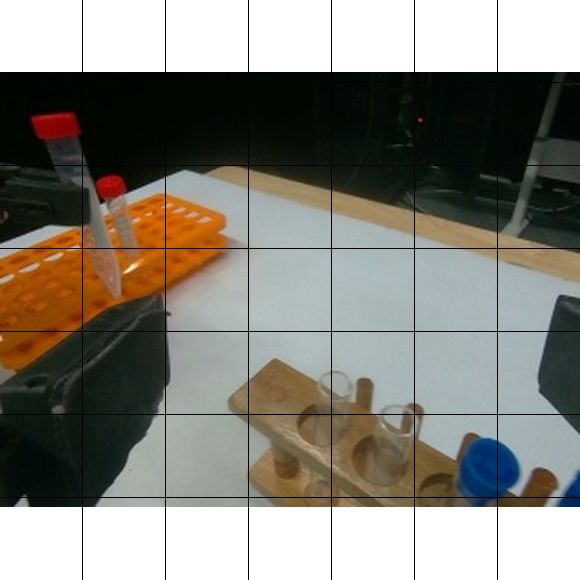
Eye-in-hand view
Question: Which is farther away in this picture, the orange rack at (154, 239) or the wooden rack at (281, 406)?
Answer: the orange rack

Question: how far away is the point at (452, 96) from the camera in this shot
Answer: 1763 mm

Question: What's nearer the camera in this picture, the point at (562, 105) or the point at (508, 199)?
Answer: the point at (562, 105)

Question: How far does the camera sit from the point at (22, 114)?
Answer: 1050 mm

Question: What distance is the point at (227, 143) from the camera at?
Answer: 1680 mm

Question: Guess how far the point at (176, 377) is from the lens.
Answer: 320 mm

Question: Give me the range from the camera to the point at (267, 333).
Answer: 353 mm

